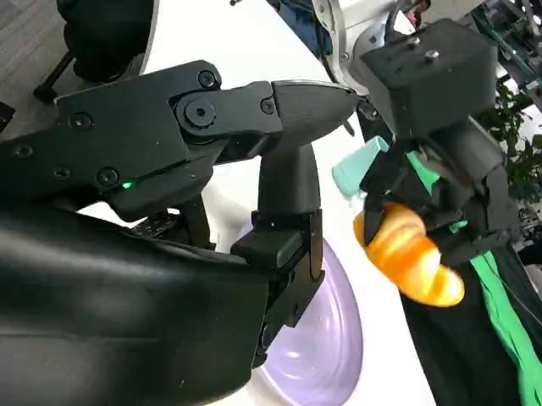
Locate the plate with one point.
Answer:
(322, 339)

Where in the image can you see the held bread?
[406, 255]

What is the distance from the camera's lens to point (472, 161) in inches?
7.26
